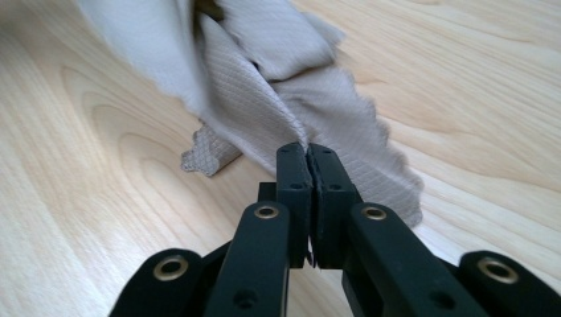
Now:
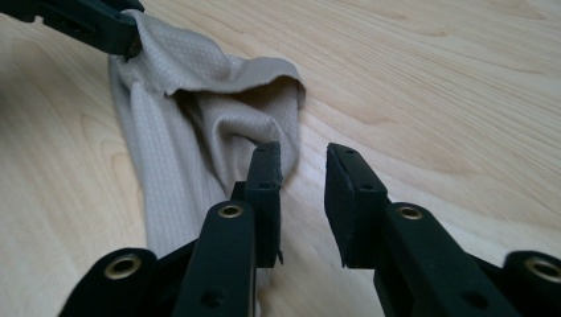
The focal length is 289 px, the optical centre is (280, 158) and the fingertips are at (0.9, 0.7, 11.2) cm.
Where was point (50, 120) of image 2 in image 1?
[29, 72]
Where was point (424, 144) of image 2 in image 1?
[413, 104]
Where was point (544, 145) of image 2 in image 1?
[531, 109]
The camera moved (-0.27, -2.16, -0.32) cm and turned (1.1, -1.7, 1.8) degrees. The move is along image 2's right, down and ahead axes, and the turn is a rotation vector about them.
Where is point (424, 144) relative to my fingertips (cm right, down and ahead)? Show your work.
Same point in image 1: (413, 104)
Lens distortion: small
Without the rotation = (413, 104) rotated by (-1.1, 1.7, -1.8) degrees = (421, 105)
Shift in y = 105 - 144 = -39 px
Pixels from centre = 105 - 158 = -53 px
Depth = (focal length * move down - pixels from centre * move ahead) / shift = (289 * (-2.16) - (-53) * (-0.32)) / (-39) = (-624.24 - 16.96) / (-39) = -641.2 / (-39) = 16.4 cm
Right of the camera = (x - centre x) * depth / focal length = (424 - 280) * 16.4 / 289 = 8.2 cm
Down from the camera = (y - centre y) * depth / focal length = (144 - 158) * 16.4 / 289 = -0.8 cm
Offset = (right, down, depth) - fingertips = (8.2, -0.8, 16.4) - (0.9, 0.7, 11.2) = (7.3, -1.5, 5.2) cm
Between the fingers? no
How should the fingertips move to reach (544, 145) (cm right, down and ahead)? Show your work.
Same point in image 1: (531, 109)
Lens distortion: small
Without the rotation = (531, 109) rotated by (-1.1, 1.7, -1.8) degrees = (544, 105)
Shift in y = 105 - 145 = -40 px
Pixels from centre = 105 - 158 = -53 px
Depth = (focal length * move down - pixels from centre * move ahead) / shift = (289 * (-2.16) - (-53) * (-0.32)) / (-40) = (-624.24 - 16.96) / (-40) = -641.2 / (-40) = 16.0 cm
Right of the camera ≈ 14.8 cm
Down from the camera ≈ -0.7 cm
Offset = (right, down, depth) - fingertips = (14.8, -0.7, 16.0) - (0.9, 0.7, 11.2) = (13.9, -1.4, 4.8) cm
Between the fingers? no
